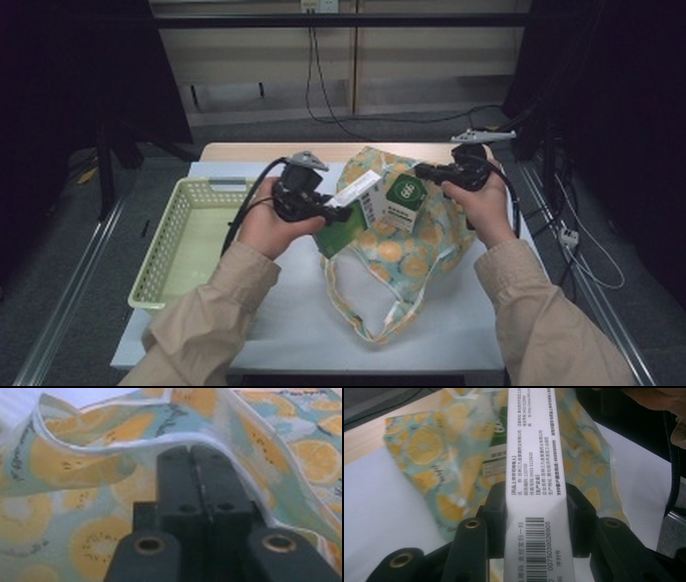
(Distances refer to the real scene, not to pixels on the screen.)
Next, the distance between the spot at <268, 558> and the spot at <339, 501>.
Approx. 23.3 centimetres.

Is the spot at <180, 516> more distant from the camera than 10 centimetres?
No.

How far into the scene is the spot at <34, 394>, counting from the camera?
Approx. 42.4 centimetres.

